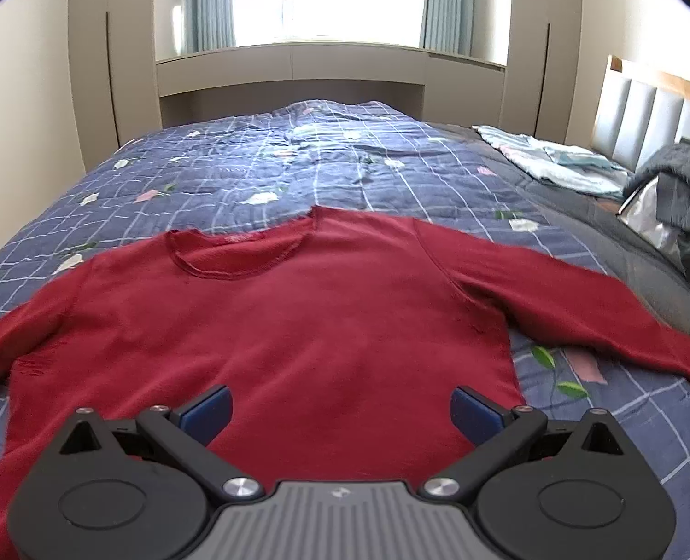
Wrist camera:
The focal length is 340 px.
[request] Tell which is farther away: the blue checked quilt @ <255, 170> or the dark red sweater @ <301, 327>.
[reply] the blue checked quilt
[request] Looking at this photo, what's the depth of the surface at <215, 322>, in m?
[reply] 0.251 meters
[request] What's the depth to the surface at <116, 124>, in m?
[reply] 1.395 meters
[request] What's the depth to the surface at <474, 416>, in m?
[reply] 0.113 meters
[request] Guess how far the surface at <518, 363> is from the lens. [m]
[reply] 0.221 meters
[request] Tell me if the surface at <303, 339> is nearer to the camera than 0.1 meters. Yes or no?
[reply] no
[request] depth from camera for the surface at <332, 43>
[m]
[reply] 1.386 meters
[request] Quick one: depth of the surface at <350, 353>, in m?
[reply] 0.217 meters
